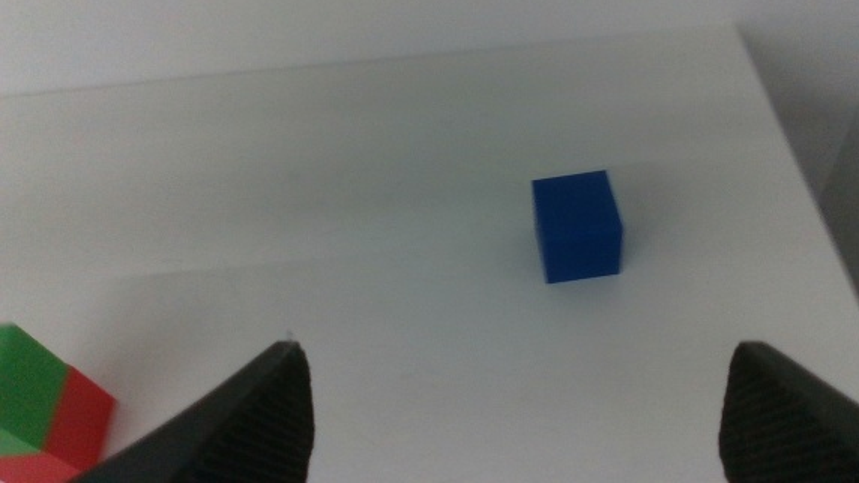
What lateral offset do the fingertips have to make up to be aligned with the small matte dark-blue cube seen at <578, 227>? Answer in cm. 5.2 centimeters to the right.
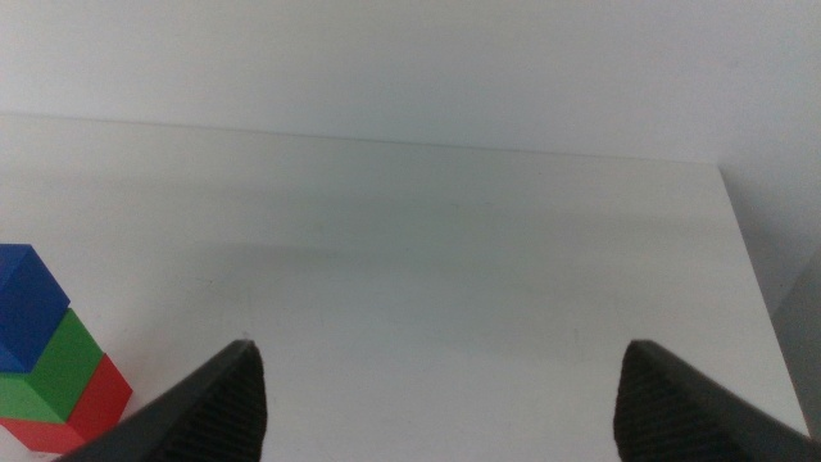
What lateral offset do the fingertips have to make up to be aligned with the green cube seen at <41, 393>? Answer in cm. 21.8 centimeters to the left.
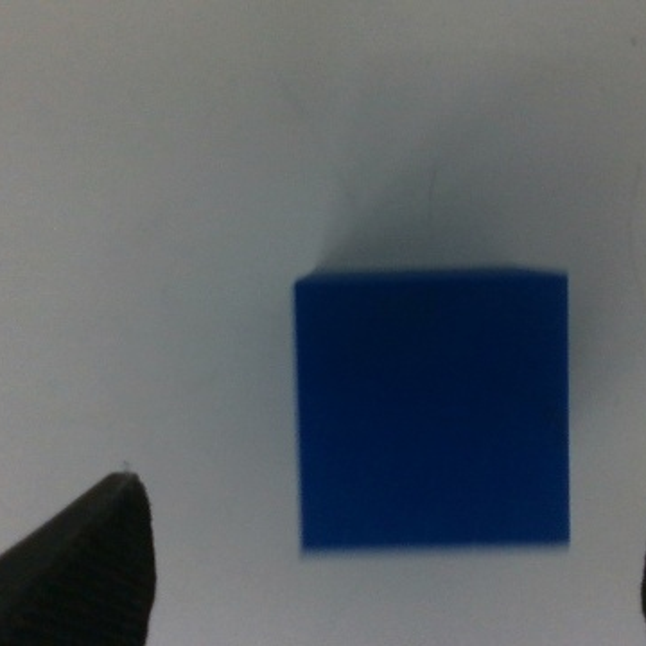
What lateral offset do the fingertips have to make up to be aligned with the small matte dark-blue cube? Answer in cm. 0.6 centimeters to the right.
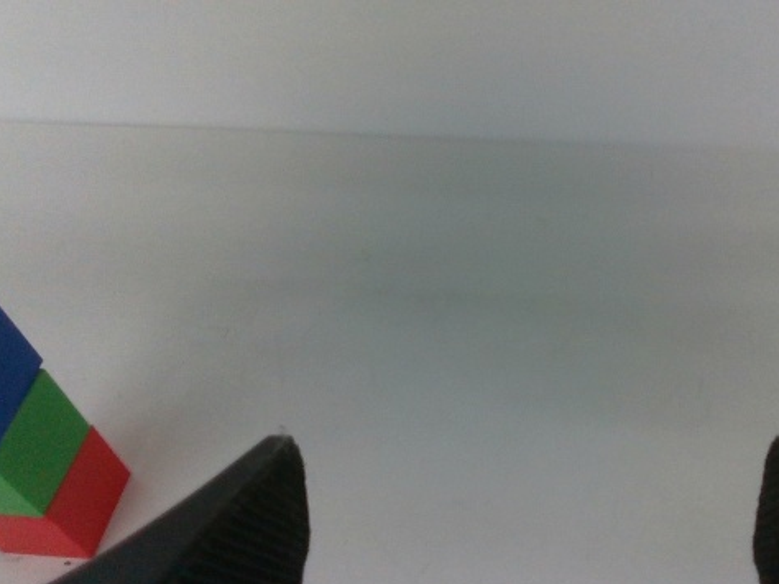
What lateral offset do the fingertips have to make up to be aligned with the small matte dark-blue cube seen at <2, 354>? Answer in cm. 22.0 centimeters to the left.
